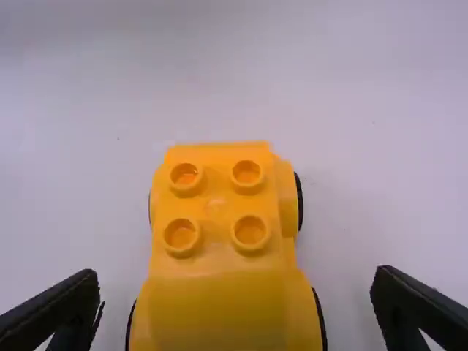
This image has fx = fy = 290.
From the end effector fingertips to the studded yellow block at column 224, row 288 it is 0.9 inches.
